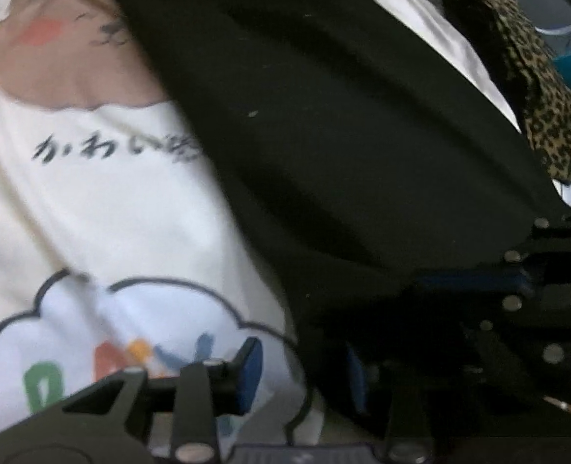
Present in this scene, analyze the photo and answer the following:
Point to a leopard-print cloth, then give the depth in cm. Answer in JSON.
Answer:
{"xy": [523, 71], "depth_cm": 37.5}

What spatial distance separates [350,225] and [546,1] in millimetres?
923

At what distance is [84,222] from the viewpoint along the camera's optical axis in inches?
6.87

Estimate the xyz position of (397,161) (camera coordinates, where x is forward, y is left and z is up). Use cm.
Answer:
(24.9, -7.9, 5.1)

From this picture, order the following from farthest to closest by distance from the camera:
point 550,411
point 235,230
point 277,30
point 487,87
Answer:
point 487,87
point 277,30
point 235,230
point 550,411

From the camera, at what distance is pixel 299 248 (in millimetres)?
199

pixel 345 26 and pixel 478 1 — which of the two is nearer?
pixel 345 26

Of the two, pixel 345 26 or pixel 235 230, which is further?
pixel 345 26

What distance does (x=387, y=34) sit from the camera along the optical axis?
12.39 inches

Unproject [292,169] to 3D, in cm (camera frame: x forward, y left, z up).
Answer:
(20.8, -0.4, 3.6)

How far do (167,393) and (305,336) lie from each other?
0.108 m

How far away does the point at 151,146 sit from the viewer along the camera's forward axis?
0.681 feet

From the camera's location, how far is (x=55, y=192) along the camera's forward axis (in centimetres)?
17.4

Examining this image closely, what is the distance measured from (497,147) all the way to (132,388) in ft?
1.212

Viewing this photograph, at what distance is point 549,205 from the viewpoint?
12.90 inches

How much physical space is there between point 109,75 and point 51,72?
44 mm

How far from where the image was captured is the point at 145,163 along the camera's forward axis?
20.2 centimetres

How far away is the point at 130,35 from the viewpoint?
236 millimetres
